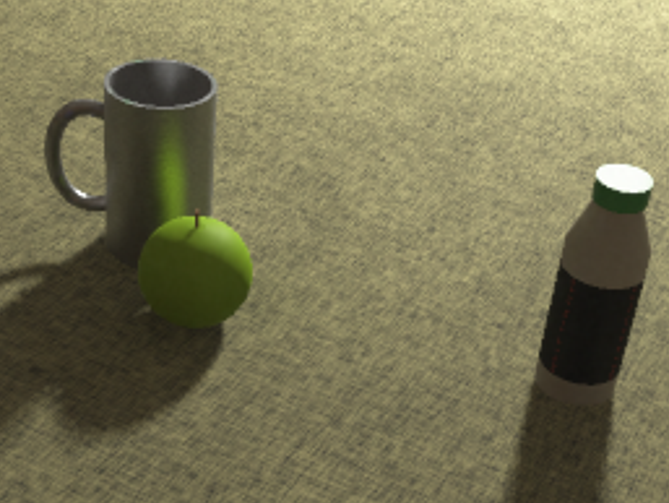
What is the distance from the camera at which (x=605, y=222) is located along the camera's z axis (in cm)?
73.5

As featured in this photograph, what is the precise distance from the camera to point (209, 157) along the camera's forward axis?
33.35 inches

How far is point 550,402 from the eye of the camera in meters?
0.786

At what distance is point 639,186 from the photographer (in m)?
0.729

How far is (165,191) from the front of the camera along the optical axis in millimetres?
835

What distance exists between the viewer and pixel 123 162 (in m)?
0.831

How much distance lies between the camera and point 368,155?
3.341ft

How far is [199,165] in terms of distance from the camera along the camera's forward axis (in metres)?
0.839
